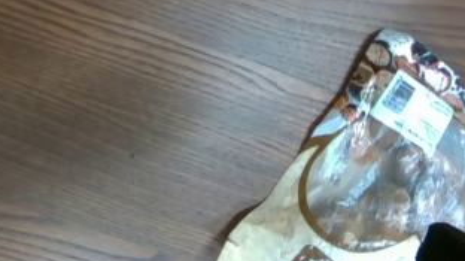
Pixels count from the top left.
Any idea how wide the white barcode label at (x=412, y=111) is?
4.8 cm

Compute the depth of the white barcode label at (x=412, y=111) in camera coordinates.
34.6 cm

